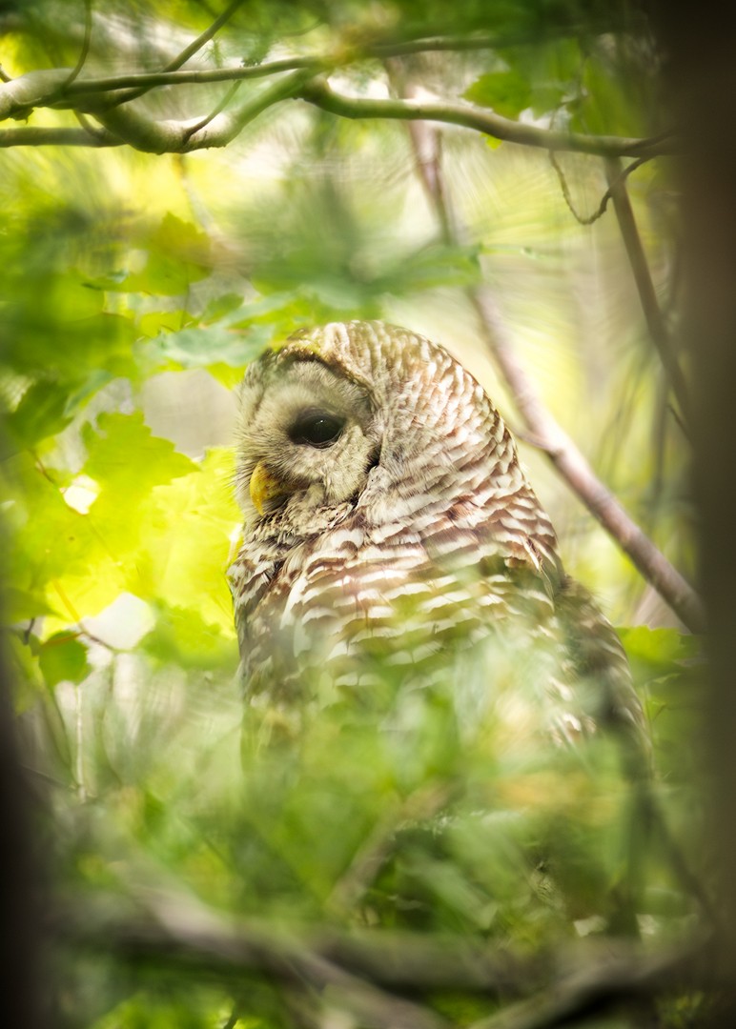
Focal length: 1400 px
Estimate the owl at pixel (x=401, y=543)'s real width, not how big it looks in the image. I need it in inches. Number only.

7.1

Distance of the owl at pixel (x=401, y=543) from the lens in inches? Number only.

27.9

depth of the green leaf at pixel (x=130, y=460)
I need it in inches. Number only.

26.0

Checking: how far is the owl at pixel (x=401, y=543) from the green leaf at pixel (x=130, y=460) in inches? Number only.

5.7

